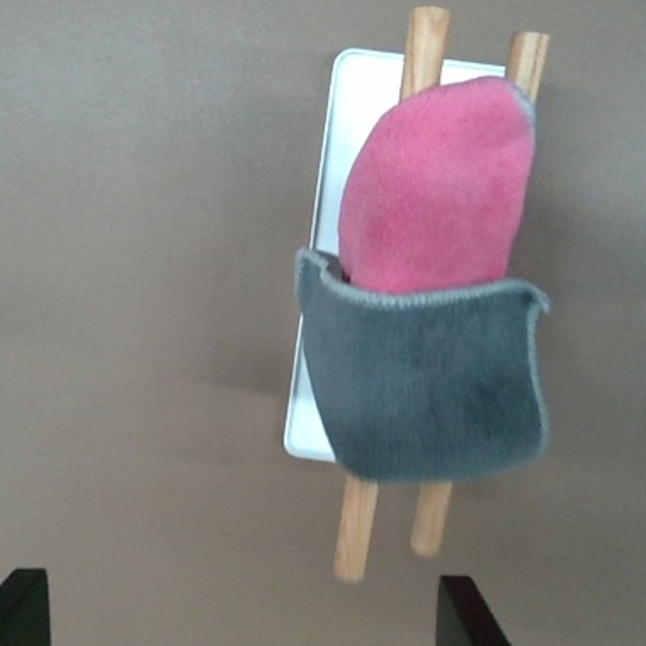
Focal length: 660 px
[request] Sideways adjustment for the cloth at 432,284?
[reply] It comes to 0.069 m to the right.
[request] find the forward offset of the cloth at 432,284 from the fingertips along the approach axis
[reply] Something like 0.107 m.
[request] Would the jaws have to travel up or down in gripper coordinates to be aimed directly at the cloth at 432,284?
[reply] Shift up.
